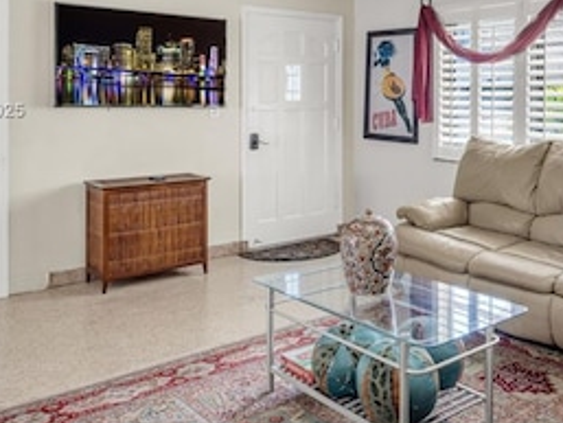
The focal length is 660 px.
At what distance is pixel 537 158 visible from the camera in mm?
4324

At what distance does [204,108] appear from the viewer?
19.1ft

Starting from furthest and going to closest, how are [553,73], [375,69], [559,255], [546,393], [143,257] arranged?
[375,69], [143,257], [553,73], [559,255], [546,393]

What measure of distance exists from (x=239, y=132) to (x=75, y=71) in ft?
4.56

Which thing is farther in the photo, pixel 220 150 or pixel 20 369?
pixel 220 150

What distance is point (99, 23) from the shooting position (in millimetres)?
5268

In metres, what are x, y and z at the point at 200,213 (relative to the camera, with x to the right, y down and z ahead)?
(-0.58, -0.01, 5.48)

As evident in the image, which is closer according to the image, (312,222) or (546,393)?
(546,393)

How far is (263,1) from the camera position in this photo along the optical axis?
5.94 metres

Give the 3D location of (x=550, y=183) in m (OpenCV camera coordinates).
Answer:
(1.75, -0.17, 4.11)

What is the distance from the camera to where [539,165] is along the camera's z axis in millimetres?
4294

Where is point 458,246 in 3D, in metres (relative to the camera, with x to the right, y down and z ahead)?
(1.11, 0.23, 4.09)

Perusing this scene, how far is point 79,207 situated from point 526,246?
3.32 meters

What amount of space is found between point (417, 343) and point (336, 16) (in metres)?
4.51

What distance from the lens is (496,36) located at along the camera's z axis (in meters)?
4.91

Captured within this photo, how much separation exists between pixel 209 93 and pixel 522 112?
263 cm

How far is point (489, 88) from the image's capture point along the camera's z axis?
5.04 meters

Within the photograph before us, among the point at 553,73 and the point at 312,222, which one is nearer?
the point at 553,73

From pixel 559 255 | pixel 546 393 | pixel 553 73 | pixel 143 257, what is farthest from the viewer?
pixel 143 257

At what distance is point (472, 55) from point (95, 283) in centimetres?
331

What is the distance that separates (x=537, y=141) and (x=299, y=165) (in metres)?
2.46

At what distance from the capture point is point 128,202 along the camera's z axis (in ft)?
17.0

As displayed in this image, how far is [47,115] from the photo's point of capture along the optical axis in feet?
17.3
